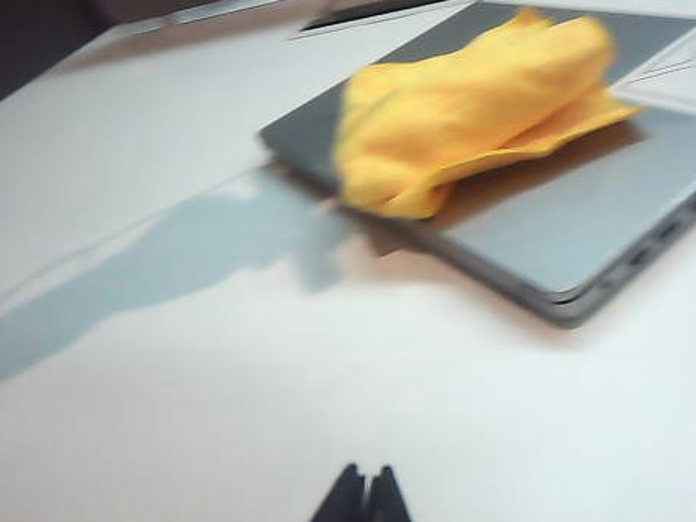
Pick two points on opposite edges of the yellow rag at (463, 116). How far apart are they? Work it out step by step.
Physical size ≈ 14.6 cm
Edges: (335, 165), (609, 61)
Size in pixels = √((609 − 335)² + (165 − 61)²) = 293 px
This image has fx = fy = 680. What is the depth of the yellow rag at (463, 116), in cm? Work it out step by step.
Depth = focal length × physical size ÷ size in pixels = 680 × 14.6 ÷ 293 = 33.9 cm
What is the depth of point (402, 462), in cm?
25.5
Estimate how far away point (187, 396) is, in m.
0.326
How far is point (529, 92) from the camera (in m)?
0.333
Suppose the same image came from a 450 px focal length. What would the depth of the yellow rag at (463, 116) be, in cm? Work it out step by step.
Depth = focal length × physical size ÷ size in pixels = 450 × 14.6 ÷ 293 = 22.4 cm
